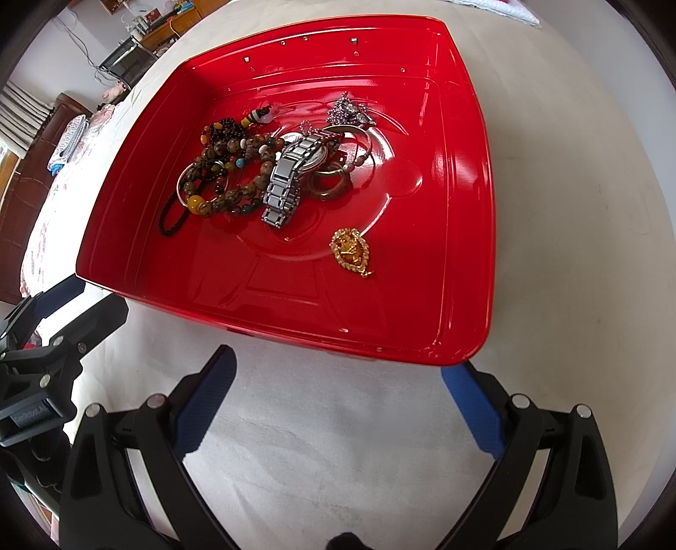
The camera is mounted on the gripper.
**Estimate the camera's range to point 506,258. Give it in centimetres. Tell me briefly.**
Point 506,258 lies at roughly 13.3 cm from the camera.

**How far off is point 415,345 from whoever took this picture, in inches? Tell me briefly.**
In camera coordinates, point 415,345 has a depth of 5.2 in.

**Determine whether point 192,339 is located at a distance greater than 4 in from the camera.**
Yes.

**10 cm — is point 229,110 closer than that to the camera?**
No.

